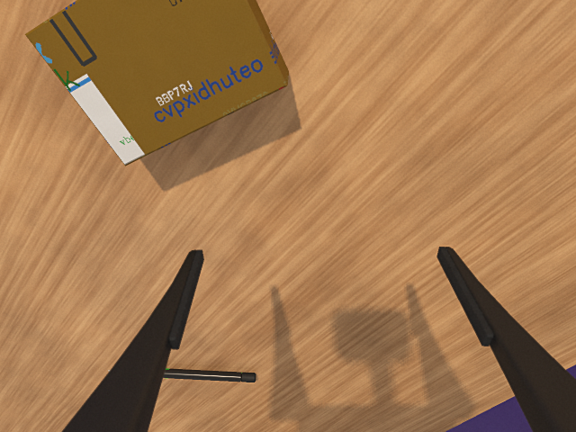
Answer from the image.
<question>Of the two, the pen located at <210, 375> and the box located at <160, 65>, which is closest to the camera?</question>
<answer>box</answer>
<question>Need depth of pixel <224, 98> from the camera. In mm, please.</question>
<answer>167</answer>
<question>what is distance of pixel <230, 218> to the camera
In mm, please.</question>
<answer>237</answer>
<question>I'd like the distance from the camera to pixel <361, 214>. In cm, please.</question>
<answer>23.3</answer>
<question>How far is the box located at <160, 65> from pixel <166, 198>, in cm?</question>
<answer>8.9</answer>
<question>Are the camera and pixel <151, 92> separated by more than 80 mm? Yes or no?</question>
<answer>Yes</answer>
